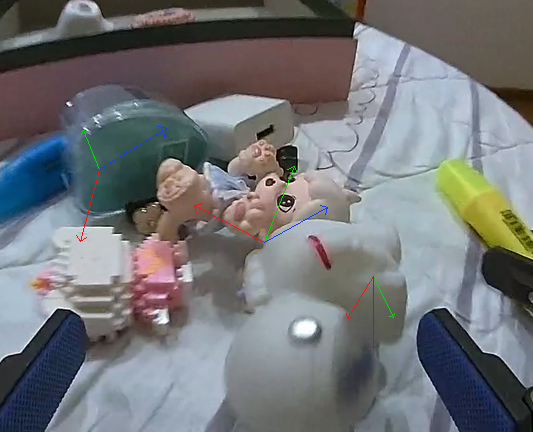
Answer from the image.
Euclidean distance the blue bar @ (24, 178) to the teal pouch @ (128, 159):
56 mm
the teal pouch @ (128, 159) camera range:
166 mm
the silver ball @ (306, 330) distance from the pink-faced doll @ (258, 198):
62 mm
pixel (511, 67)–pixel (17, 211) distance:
2300 mm
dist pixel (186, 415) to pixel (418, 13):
1761 mm
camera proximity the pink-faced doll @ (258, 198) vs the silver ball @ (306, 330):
The silver ball
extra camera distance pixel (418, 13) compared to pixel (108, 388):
1342 mm
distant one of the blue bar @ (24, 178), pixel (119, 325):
The blue bar @ (24, 178)
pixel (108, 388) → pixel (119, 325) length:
22 mm
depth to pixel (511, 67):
1768 mm
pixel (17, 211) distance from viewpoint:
167 mm
